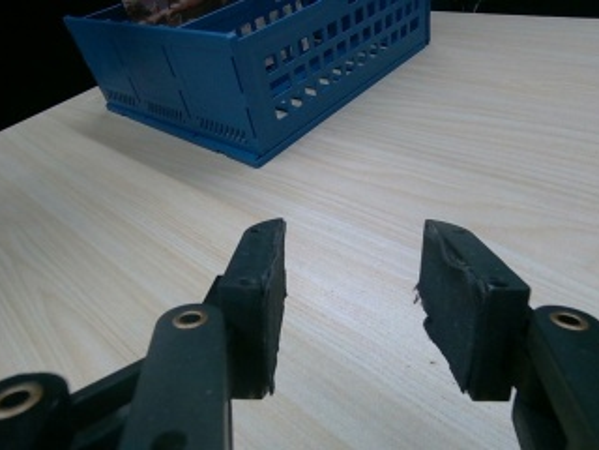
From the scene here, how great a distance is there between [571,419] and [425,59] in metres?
0.416

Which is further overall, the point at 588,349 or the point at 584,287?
the point at 584,287

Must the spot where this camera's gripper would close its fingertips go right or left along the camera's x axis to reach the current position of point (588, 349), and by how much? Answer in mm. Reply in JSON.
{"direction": "right", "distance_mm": 30}

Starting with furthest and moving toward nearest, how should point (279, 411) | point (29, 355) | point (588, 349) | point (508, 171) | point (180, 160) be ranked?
point (180, 160), point (508, 171), point (29, 355), point (279, 411), point (588, 349)

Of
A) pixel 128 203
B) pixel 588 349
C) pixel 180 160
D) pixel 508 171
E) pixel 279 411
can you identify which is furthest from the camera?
pixel 180 160

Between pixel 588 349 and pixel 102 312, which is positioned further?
pixel 102 312

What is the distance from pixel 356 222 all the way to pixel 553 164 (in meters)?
0.132

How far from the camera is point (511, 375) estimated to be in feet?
0.240

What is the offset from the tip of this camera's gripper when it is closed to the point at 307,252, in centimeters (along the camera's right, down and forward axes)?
(-0.9, 0.9, 12.2)

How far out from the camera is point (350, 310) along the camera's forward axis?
199 mm

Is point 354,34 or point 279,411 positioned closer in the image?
point 279,411

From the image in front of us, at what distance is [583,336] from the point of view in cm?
6.2

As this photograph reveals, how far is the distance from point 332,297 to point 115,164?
0.248 metres

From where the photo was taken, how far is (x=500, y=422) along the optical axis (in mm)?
148

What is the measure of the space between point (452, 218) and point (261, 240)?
172 mm

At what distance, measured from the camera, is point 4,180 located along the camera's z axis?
0.372 meters

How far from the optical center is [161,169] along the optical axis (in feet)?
1.102

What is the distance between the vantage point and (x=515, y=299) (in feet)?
0.225

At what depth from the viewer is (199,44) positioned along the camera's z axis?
27.9cm

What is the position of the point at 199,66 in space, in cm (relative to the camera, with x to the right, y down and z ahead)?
(-7.2, -11.4, 29.5)

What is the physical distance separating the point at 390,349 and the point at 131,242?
18.2 cm

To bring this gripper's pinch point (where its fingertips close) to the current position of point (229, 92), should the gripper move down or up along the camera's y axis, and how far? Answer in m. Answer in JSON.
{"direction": "up", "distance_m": 0.100}

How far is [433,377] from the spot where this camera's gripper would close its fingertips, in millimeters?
89

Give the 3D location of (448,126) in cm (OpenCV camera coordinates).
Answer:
(11.4, -7.5, 30.5)

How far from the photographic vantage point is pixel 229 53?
0.263 m

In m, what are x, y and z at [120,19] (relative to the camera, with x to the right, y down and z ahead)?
(-0.187, -0.215, 0.431)

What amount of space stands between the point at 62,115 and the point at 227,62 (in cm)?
30.0
